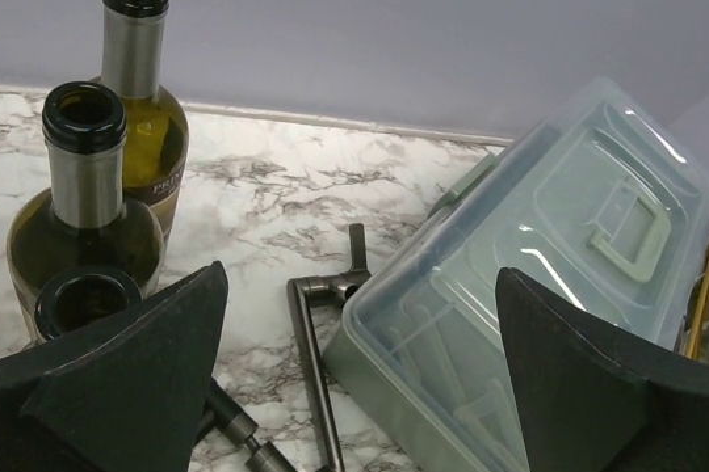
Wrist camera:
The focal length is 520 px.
[INFO] the plastic box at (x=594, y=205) left/right from fingers: Right by 0.185 m.
[INFO] the plastic box along-axis offset from the gripper tips: 0.204 m.
